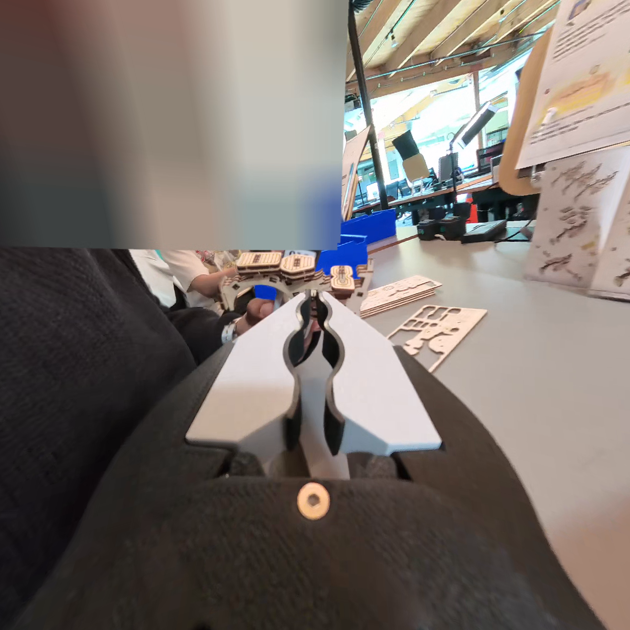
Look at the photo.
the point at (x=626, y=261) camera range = 29.6 centimeters
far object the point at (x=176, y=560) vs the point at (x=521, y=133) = the point at (x=521, y=133)
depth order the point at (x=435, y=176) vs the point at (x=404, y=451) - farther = the point at (x=435, y=176)
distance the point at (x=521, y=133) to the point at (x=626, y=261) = 25.6 centimeters
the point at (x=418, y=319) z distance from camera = 39.8 centimeters
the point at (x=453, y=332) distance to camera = 33.8 centimeters
